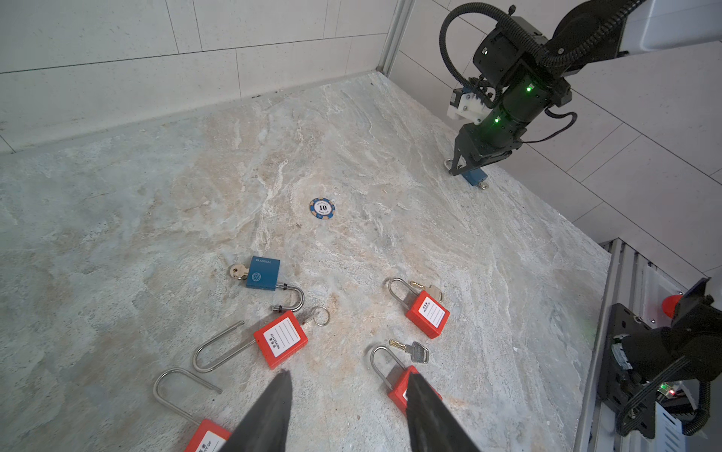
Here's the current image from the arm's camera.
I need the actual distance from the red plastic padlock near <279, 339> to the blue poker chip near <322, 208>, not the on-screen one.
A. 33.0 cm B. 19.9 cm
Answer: B. 19.9 cm
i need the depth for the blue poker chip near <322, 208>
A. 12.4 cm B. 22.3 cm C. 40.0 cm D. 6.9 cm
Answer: C. 40.0 cm
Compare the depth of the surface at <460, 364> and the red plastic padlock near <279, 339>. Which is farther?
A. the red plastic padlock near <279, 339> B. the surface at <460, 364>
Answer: B. the surface at <460, 364>
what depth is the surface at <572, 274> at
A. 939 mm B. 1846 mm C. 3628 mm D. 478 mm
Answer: D. 478 mm
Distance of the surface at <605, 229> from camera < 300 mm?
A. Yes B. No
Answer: B. No
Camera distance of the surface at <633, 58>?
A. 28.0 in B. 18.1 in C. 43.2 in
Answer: B. 18.1 in
